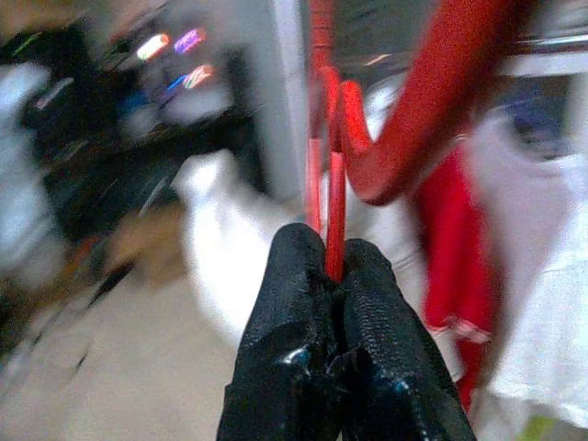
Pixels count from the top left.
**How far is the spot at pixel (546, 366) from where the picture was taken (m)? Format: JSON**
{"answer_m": 0.406}

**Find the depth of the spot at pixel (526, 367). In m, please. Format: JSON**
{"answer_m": 0.418}

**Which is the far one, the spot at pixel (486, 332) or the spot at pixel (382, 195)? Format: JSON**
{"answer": "spot at pixel (486, 332)"}

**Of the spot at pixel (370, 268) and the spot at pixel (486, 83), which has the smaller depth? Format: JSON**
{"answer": "spot at pixel (486, 83)"}

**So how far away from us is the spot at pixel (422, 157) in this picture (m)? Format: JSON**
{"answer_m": 0.058}

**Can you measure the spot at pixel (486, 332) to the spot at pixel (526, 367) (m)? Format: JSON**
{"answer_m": 0.086}

